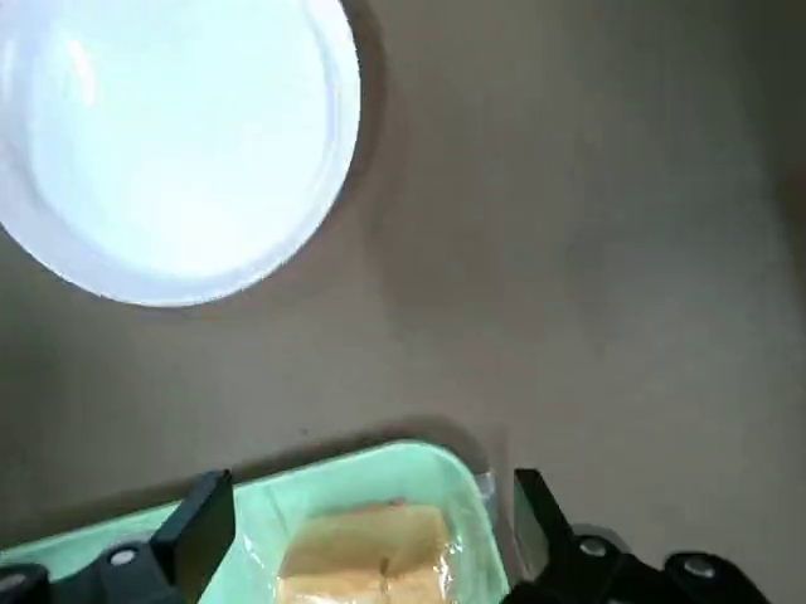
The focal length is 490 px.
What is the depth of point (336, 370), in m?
0.239
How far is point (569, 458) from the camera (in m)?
0.239
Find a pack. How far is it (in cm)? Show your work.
Location: (365, 553)
Edges: (286, 553), (454, 553)
Apparent size = 454 − 286 = 168 px
True size ≈ 7.8 cm
Depth = focal length × true size ÷ apparent size = 490 × 7.8 ÷ 168 = 22.8 cm
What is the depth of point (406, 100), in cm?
22.7
